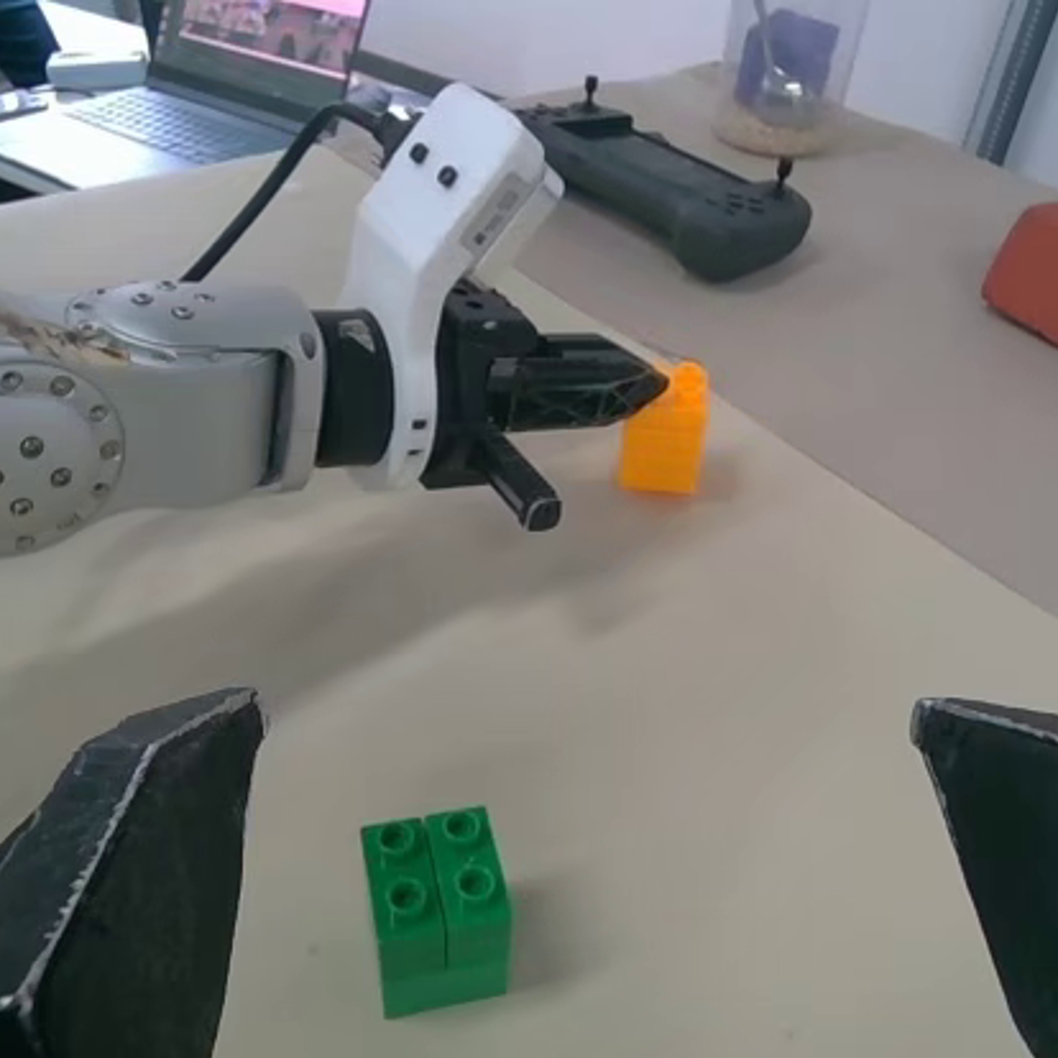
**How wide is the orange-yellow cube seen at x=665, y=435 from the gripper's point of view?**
0.030 m

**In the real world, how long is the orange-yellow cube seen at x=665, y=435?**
0.046 m

